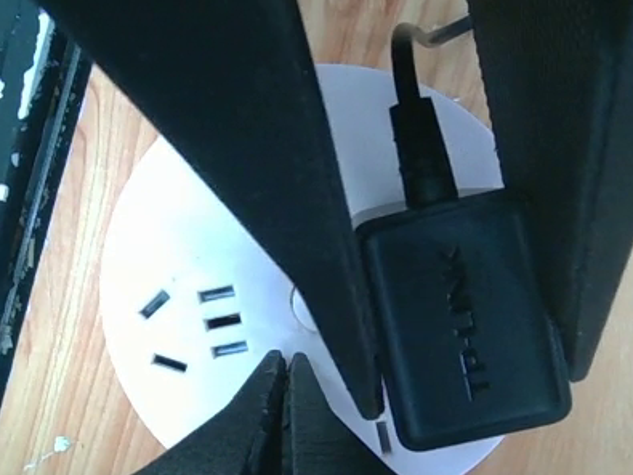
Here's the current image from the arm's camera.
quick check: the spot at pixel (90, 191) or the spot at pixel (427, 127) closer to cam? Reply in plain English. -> The spot at pixel (427, 127) is the nearer one.
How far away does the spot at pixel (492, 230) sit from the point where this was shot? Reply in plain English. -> That's 9.5 cm.
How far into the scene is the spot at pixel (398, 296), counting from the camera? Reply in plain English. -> About 9.7 cm.
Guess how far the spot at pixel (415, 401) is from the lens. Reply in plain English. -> 9.7 cm, roughly.
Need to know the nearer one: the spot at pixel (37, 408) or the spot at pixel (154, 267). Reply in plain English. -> Closer: the spot at pixel (154, 267)
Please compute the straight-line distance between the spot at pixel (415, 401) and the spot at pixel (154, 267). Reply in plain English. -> That's roughly 7.6 cm.
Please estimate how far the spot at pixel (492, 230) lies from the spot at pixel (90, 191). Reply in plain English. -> The distance is about 12.0 cm.
